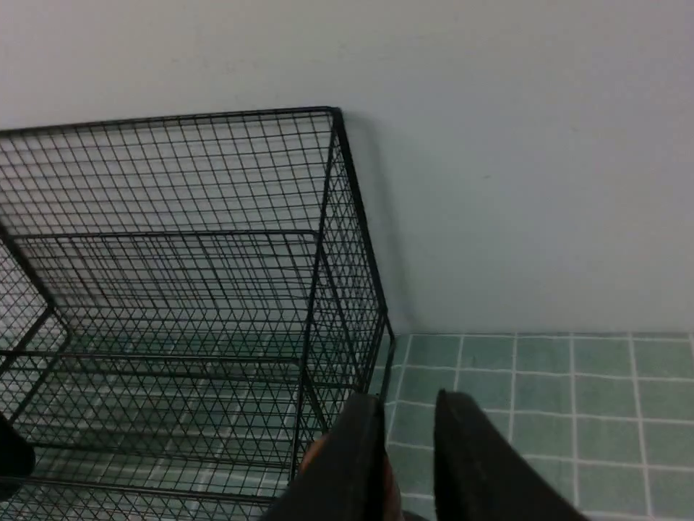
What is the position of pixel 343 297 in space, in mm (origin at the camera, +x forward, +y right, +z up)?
(530, -3, -30)

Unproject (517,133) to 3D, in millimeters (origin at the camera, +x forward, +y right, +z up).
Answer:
(453, 119, 88)

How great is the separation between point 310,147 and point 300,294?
0.538 feet

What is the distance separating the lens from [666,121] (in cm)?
42.4

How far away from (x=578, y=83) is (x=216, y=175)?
286mm

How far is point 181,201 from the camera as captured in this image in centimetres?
56.7

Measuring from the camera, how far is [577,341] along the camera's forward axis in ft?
1.849

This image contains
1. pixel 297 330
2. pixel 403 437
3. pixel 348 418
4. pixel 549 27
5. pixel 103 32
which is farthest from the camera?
pixel 297 330

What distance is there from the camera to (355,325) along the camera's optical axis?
549 millimetres

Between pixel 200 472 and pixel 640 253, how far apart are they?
1.305ft

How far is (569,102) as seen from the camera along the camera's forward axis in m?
0.430

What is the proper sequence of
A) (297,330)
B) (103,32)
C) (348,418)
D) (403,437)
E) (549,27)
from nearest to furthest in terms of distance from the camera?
(348,418) < (549,27) < (103,32) < (403,437) < (297,330)

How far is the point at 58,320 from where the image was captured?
70.3cm

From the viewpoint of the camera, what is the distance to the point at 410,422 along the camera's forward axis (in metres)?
0.541

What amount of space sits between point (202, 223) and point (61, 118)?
134mm

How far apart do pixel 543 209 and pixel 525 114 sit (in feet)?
0.267

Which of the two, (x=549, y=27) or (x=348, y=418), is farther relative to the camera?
(x=549, y=27)

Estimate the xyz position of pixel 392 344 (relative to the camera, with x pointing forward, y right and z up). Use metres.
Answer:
(0.612, 0.042, -0.079)

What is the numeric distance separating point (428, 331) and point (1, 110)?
1.304 feet

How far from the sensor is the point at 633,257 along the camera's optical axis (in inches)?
19.75

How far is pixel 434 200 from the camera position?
1.657 ft

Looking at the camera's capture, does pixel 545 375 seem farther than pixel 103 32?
Yes

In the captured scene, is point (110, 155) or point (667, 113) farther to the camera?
point (110, 155)
